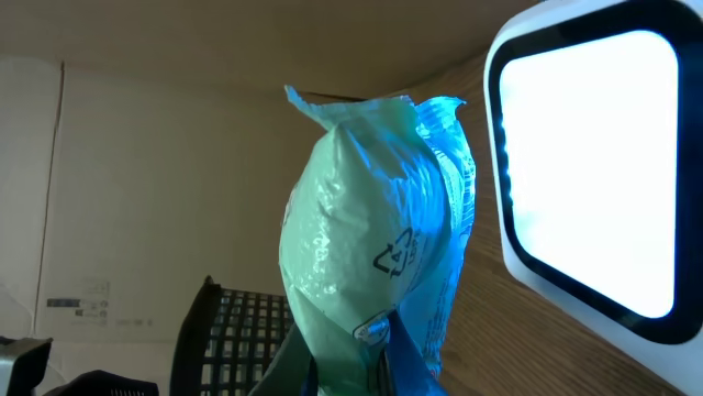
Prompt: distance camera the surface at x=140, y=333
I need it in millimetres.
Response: 943mm.

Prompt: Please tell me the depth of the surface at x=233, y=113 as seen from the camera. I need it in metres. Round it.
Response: 0.89m.

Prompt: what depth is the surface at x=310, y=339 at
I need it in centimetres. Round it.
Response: 7cm.

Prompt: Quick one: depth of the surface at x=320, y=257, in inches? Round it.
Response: 3in.

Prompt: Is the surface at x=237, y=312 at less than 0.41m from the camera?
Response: Nope.

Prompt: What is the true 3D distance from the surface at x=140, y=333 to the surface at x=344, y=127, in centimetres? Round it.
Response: 109cm.

